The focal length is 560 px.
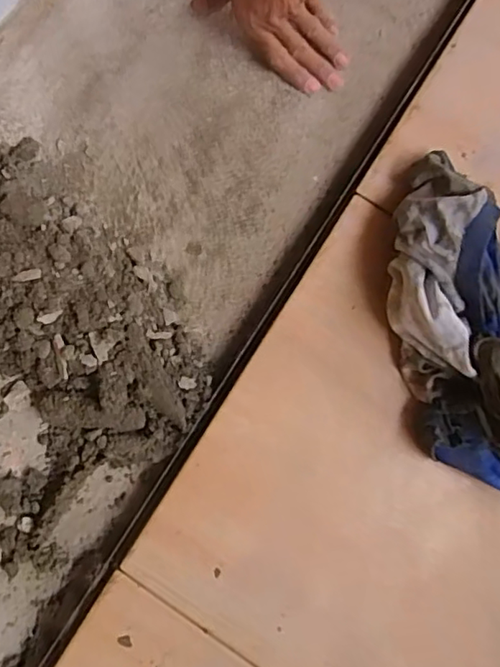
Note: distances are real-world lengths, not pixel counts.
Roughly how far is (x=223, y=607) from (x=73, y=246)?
33.4 cm

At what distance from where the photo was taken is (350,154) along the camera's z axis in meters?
0.601

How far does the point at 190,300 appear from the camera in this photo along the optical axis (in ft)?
1.777

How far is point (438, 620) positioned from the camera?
52.2cm

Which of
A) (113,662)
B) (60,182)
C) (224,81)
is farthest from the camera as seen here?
(224,81)

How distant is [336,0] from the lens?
0.615 m

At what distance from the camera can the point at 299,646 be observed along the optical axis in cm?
49.6

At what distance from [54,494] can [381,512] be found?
28.2 centimetres

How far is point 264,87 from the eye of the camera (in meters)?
0.583

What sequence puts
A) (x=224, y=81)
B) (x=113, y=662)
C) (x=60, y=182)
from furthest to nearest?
(x=224, y=81) > (x=60, y=182) > (x=113, y=662)

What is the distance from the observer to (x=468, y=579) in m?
0.532

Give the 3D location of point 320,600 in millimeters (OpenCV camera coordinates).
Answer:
(51, 219, 508)

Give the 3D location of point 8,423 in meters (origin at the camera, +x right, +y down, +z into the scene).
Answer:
(-0.222, 0.080, 0.486)

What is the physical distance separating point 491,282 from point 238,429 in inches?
9.80

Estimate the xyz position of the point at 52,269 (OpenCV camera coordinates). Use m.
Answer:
(-0.179, -0.058, 0.477)

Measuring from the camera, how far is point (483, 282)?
0.520 meters

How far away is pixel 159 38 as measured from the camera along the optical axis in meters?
0.562

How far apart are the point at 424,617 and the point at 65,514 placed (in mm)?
312

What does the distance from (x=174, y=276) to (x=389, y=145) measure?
0.811 ft

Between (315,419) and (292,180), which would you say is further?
(292,180)

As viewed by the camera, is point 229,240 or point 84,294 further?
point 229,240

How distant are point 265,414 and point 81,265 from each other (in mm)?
211

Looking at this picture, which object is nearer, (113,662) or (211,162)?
(113,662)
